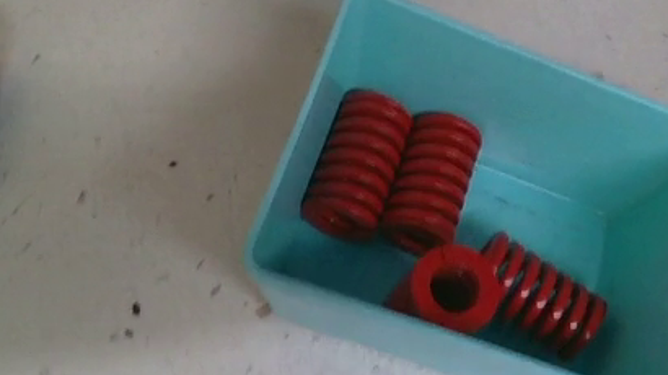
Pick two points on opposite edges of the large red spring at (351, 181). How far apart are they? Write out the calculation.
Physical span ≈ 5.6 cm
Edge pixels: (333, 236), (381, 95)
Span in pixels = √((381 - 333)² + (236 - 95)²) = 149 px
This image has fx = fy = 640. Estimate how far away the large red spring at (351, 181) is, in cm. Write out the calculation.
Distance = focal length × physical span / span in pixels = 640 × 5.6 / 149 = 24.1 cm
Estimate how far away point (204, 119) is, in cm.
25.9
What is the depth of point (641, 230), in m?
0.25
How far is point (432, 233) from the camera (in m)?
0.23
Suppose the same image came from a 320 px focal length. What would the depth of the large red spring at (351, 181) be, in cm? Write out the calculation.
Distance = focal length × physical span / span in pixels = 320 × 5.6 / 149 = 12.0 cm
